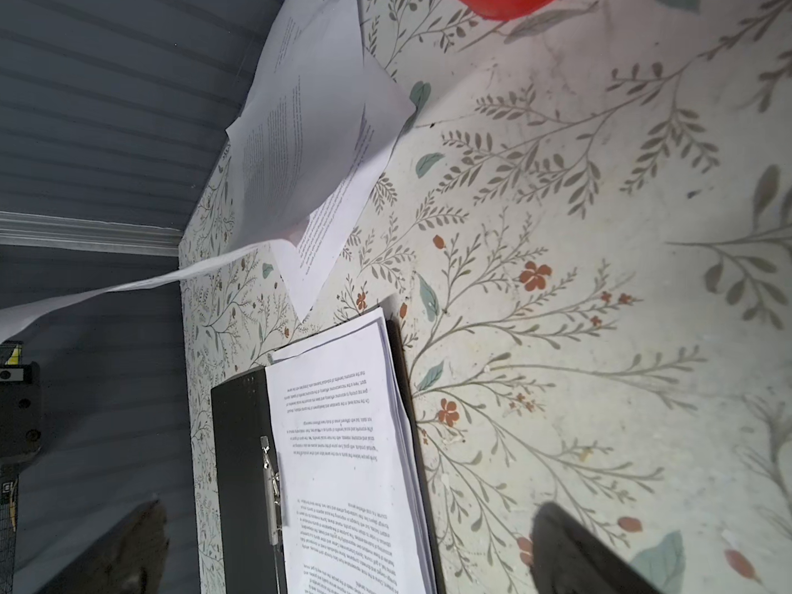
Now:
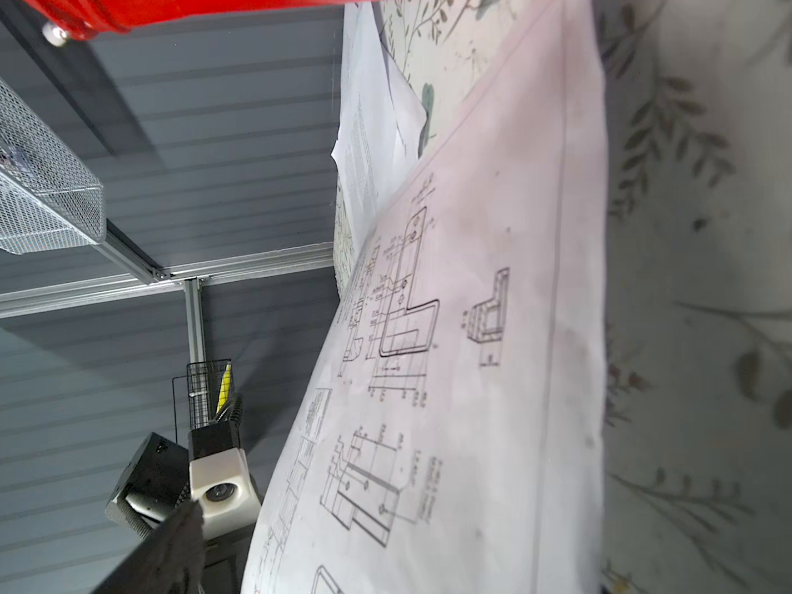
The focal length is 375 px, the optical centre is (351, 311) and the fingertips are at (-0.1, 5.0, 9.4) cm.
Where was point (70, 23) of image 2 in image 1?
out of view
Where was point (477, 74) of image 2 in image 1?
[495, 83]
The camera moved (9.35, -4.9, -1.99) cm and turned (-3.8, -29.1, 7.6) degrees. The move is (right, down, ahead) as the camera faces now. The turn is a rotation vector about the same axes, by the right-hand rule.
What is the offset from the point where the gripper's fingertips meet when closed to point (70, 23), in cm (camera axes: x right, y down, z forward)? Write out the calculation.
Match in image 1: out of view, so can't triangulate
Estimated depth ≈ 12.2 cm
Right of the camera ≈ -9.1 cm
Down from the camera ≈ -8.8 cm
From the fingertips = (right, down, depth) - fingertips = (-9.1, -8.8, 12.2) - (-0.1, 5.0, 9.4) = (-9.0, -13.8, 2.8) cm
If I closed now, would that point be between the fingertips? no
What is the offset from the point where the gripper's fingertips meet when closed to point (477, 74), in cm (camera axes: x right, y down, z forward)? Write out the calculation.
Match in image 1: (495, 83)
Lens distortion: small
Corrected for the turn = (495, 83) rotated by (3.8, 29.1, -7.6) degrees = (760, -106)
Shift in x = 760 - 477 = 283 px
Pixels from centre = 760 - 351 = 409 px
Depth = (focal length * move right - pixels from centre * move ahead) / shift = (375 * 9.35 - 409 * (-1.99)) / 283 = (3506.25 - (-813.91)) / 283 = 4320.16 / 283 = 15.3 cm
Right of the camera ≈ 5.2 cm
Down from the camera ≈ -9.1 cm
From the fingertips = (right, down, depth) - fingertips = (5.2, -9.1, 15.3) - (-0.1, 5.0, 9.4) = (5.3, -14.1, 5.9) cm
If I closed now, would that point be between the fingertips? no
